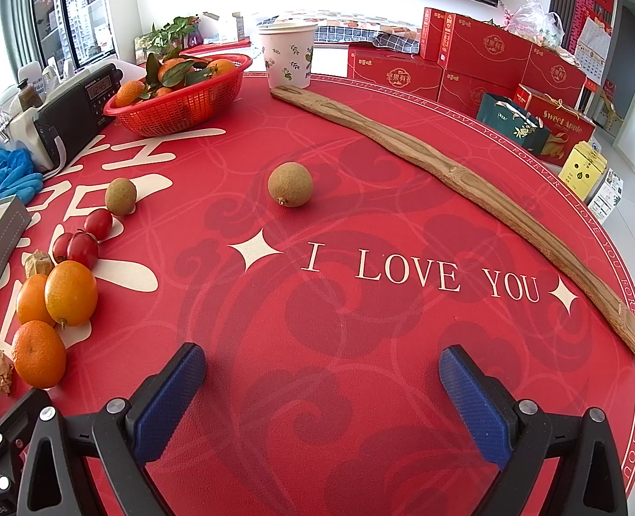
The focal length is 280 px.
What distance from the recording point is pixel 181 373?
8.6 cm

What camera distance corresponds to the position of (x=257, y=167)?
0.638 ft

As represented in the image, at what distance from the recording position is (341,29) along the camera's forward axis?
1040 mm

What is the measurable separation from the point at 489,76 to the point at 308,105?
3.961 ft

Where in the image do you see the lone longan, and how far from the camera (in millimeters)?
[290, 184], 151 millimeters

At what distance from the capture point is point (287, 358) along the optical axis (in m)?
0.113

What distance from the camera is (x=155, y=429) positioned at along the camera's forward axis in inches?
2.46

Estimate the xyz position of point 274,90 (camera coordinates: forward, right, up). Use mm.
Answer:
(276, -50, 189)

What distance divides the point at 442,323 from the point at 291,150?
6.40 inches

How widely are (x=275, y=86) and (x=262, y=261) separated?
0.260m

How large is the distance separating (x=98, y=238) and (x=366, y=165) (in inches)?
7.76

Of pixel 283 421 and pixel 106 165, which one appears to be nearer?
pixel 283 421

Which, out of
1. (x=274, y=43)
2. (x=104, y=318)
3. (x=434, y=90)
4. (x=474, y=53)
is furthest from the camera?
(x=434, y=90)

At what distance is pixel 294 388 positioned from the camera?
10.5 centimetres

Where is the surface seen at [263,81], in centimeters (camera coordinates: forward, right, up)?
(32.9, -7.4, 24.3)

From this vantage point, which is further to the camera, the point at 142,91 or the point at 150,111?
the point at 142,91

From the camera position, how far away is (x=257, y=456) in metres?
0.088

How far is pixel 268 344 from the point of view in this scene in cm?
11.7

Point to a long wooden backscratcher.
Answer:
(470, 195)
